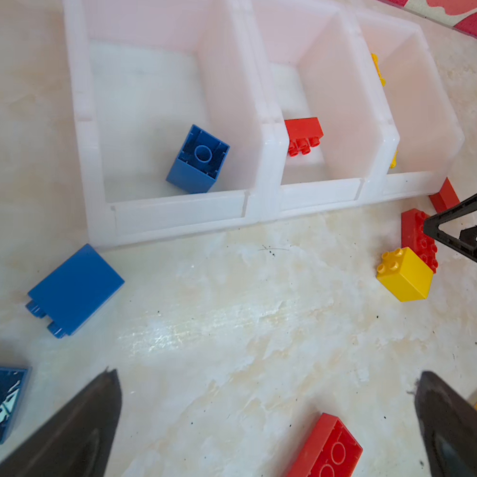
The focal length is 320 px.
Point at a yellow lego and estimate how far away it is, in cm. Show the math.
Location: (403, 272)
Opposite edges: (389, 291), (421, 259)
Size in the image = sqrt((421 - 389)^2 + (291 - 259)^2) = 45 px
Actual size: about 4.3 cm
Depth = focal length * actual size / size in the image = 320 * 4.3 / 45 = 30.6 cm
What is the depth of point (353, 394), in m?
0.281
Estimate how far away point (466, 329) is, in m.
0.372
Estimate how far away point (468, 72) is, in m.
0.582
